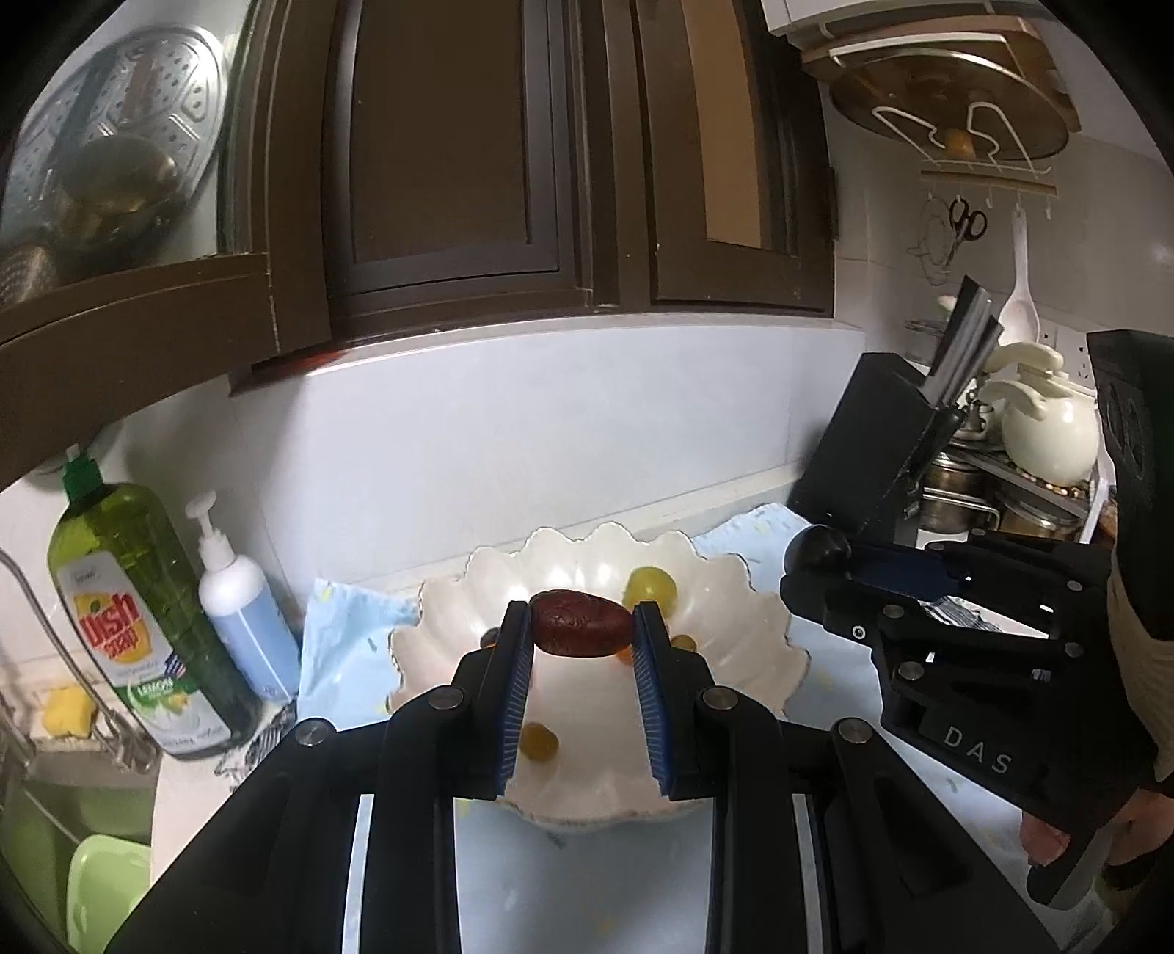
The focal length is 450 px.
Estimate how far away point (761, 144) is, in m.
0.444
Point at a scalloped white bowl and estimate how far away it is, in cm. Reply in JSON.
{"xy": [596, 780], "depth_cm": 24.1}
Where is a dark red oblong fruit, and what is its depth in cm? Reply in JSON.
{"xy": [569, 621], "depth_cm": 11.7}
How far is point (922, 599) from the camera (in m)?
0.126
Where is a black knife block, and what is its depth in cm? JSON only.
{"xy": [882, 439], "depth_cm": 39.5}
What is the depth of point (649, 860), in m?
0.196
